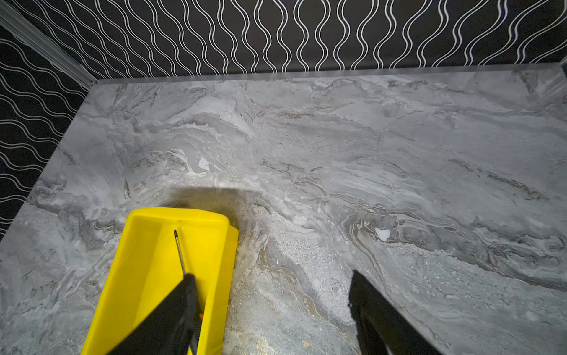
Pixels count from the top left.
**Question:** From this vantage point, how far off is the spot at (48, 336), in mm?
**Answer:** Maybe 355 mm.

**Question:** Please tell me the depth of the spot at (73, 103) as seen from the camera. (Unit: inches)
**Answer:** Roughly 24.8 in from the viewpoint.

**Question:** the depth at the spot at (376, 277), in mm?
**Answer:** About 292 mm.

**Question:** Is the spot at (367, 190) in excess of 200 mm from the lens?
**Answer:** yes

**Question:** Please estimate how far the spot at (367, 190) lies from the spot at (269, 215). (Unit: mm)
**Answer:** It comes to 175 mm.

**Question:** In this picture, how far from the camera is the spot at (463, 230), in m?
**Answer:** The spot at (463, 230) sits about 0.292 m away.

